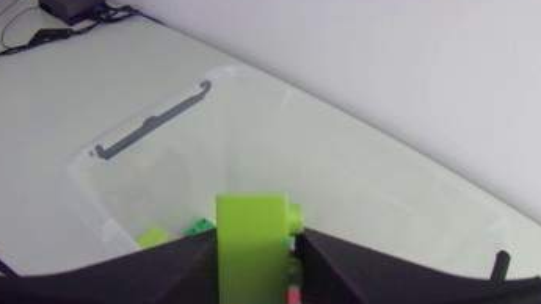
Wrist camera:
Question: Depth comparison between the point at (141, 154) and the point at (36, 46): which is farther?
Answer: The point at (36, 46)

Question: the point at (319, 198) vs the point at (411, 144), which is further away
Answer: The point at (411, 144)

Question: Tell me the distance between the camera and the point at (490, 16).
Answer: 361 millimetres

